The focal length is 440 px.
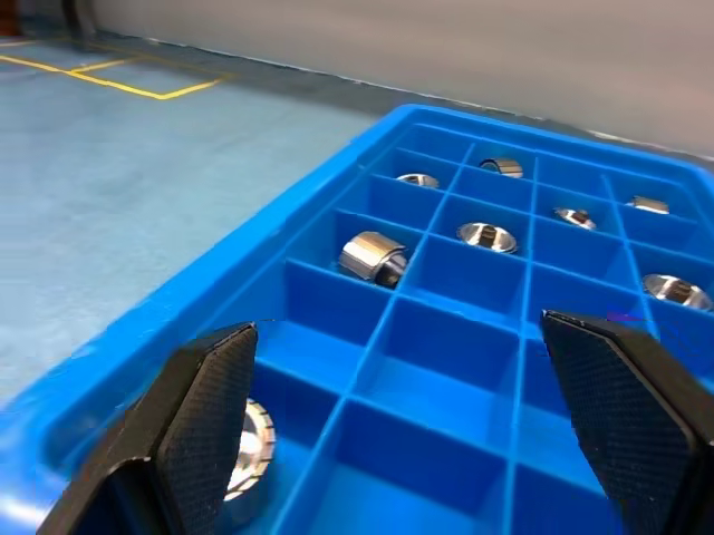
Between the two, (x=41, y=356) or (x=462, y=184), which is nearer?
(x=41, y=356)

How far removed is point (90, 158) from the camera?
0.344m

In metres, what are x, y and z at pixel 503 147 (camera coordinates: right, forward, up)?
(0.108, 0.327, 0.093)

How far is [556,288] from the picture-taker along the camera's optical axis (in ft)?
0.669

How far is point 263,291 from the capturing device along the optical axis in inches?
6.83

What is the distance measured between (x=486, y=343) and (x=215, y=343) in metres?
0.114

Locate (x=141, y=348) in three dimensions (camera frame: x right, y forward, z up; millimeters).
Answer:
(-57, 115, -20)

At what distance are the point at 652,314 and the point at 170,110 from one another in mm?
464

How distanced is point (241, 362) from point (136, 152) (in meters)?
0.335

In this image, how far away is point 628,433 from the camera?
7.1 centimetres

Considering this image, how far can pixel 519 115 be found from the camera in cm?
59.9

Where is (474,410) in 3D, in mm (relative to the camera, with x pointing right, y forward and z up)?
(45, 171, -54)

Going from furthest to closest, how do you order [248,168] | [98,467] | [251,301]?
[248,168]
[251,301]
[98,467]

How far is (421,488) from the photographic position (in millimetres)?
140

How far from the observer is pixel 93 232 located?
0.854 ft

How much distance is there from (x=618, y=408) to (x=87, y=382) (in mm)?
112

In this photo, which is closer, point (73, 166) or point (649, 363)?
point (649, 363)

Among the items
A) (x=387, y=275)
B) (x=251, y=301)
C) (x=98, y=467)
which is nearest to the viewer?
(x=98, y=467)

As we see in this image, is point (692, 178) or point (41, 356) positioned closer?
point (41, 356)

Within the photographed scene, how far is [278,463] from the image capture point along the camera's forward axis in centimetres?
14.4

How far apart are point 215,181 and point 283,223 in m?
0.182

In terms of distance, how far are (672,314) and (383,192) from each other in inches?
6.24

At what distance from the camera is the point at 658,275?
0.224 metres
